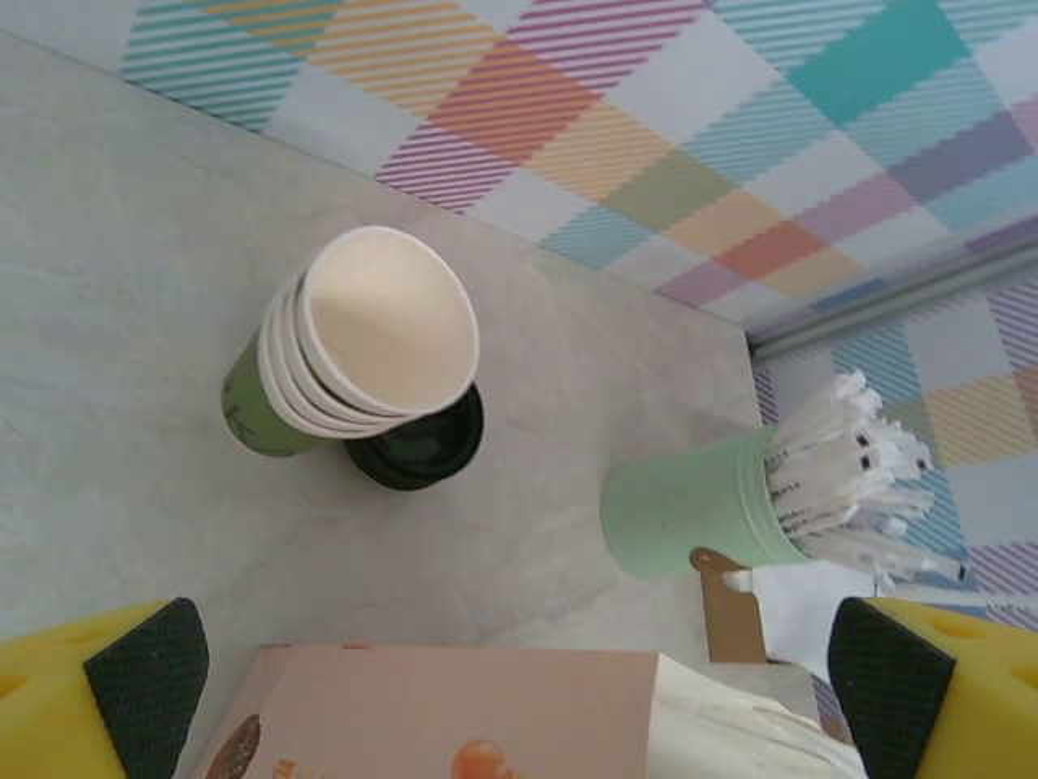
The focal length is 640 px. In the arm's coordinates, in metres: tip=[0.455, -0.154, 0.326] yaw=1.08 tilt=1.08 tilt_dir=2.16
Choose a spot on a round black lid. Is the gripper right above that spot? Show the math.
Round black lid: at (419, 447)
Going straight down, the gripper lands at: (92, 673)
Offset right in the picture ≈ 0.149 m
Offset up in the picture ≈ 0.139 m
Picture right, in the arm's axes = (cos(yaw), sin(yaw)) = (cos(1.08), sin(1.08)) = (0.471, 0.882)
Picture up, in the arm's axes = (-sin(yaw), cos(yaw)) = (-0.882, 0.471)
Move = offset right · picture right + offset up · picture up = 0.149 · (0.471, 0.882) + 0.139 · (-0.882, 0.471) = (-0.052, 0.197) m
New position = tip + move = (0.455, -0.154) + (-0.052, 0.197) = (0.403, 0.043) m
Distance to move = √((-0.052)² + 0.197²) = 0.204 m
Lined up (within 0.02 m)? 0.204 ≥ 0.02, so no
